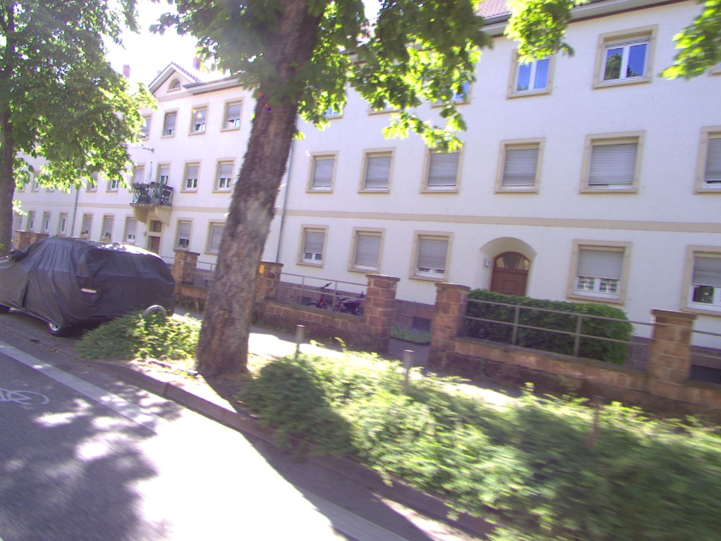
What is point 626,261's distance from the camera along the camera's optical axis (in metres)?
12.2

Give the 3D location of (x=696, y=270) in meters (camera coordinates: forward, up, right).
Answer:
(11.53, 0.01, 8.77)

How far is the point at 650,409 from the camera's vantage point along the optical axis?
6.63 m

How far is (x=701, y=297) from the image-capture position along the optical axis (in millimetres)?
11659

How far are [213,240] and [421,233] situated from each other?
38.4ft

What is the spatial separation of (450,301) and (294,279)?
37.5ft

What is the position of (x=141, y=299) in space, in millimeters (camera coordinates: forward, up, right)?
(7778, -485, -3812)

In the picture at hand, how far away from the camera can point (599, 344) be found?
7.66m

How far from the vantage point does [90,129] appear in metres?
10.2

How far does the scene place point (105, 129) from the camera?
1113cm

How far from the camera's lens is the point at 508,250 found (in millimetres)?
14656

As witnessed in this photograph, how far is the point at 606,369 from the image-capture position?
699cm

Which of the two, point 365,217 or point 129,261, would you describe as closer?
point 129,261

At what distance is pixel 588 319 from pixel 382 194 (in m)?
10.4

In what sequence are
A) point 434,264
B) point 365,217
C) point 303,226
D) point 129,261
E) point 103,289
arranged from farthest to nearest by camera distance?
point 303,226 > point 365,217 > point 434,264 > point 129,261 > point 103,289

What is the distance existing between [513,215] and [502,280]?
83.9 inches

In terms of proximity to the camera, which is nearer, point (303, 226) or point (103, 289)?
point (103, 289)

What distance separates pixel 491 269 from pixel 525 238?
1623 millimetres

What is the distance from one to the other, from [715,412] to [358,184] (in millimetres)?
13571

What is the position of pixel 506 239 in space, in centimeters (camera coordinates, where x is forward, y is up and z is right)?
(1430, 95, 472)

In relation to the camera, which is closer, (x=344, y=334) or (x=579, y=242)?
(x=344, y=334)

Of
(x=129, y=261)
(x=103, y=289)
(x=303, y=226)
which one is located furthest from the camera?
(x=303, y=226)

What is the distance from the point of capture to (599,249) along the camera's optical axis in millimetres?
12811
